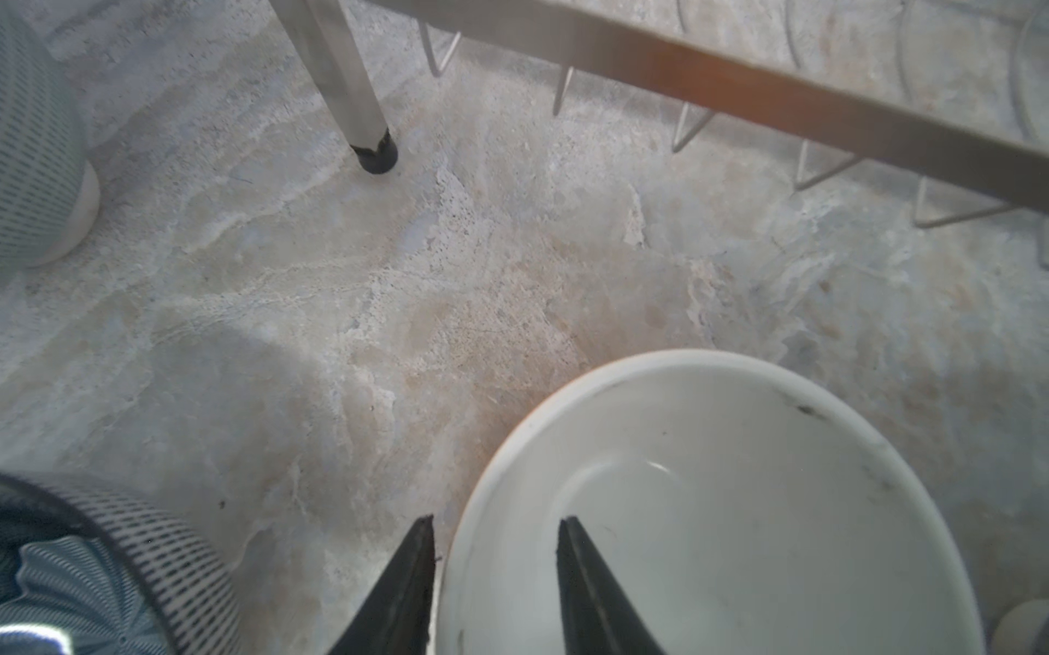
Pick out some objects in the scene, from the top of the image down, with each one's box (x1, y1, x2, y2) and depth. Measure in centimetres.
white ceramic object: [30, 162, 101, 266]; 14.6 cm
gray textured cup: [0, 473, 240, 655]; 8.2 cm

